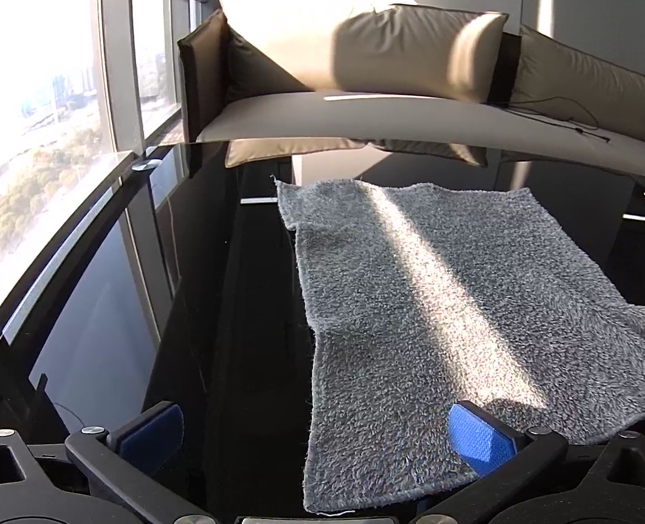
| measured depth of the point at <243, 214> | 34.9 cm |
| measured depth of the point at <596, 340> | 20.3 cm |
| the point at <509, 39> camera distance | 133.5 cm |
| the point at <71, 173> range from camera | 156.3 cm |
